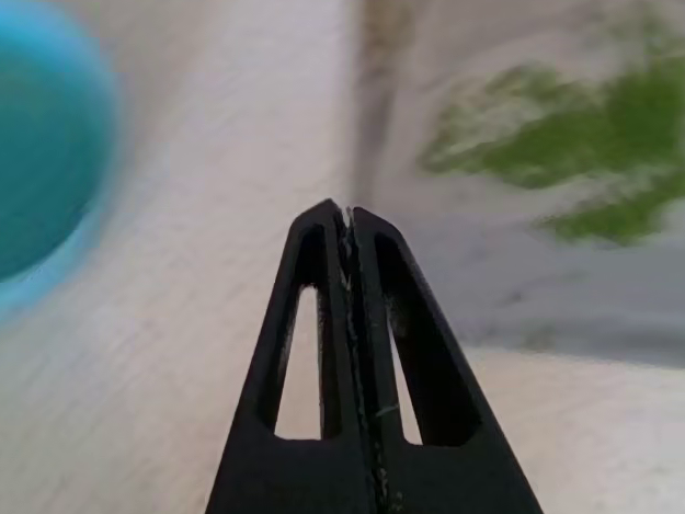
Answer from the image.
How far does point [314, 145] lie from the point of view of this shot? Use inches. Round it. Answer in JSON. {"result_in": 12}
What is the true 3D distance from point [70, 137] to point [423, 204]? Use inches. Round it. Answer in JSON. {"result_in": 12}
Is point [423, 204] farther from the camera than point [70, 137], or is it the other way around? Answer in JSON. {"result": "point [423, 204]"}
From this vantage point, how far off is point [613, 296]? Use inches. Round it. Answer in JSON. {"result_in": 22}
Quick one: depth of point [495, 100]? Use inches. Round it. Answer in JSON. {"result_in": 22}
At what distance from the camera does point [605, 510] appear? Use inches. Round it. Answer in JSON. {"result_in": 11}
